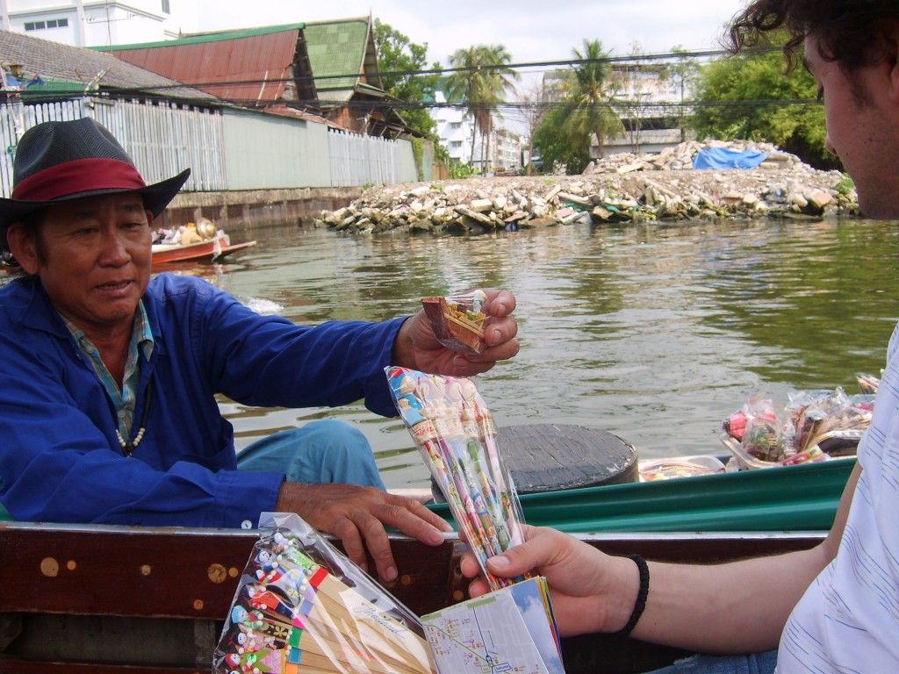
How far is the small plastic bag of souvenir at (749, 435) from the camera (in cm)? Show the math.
Edge pixels: (753, 398), (753, 463)
Real size ≈ 25.6 cm
Apparent size = 463 - 398 = 65 px
Focal length ≈ 800 px
Distance from the camera = focal length × real size / apparent size = 800 × 25.6 / 65 = 315.1 cm
